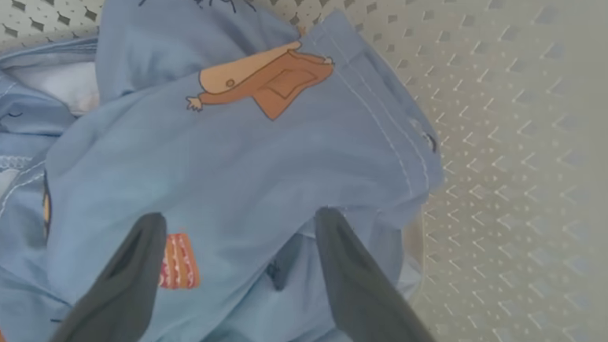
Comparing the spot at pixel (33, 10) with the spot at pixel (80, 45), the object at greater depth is the spot at pixel (80, 45).
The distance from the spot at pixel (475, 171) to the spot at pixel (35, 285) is 19 cm.
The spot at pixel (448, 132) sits 17 cm from the camera.
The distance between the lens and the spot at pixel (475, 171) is 17 cm.
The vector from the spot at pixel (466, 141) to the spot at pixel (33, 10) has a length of 17 cm.
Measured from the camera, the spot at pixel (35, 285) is 15 cm away.
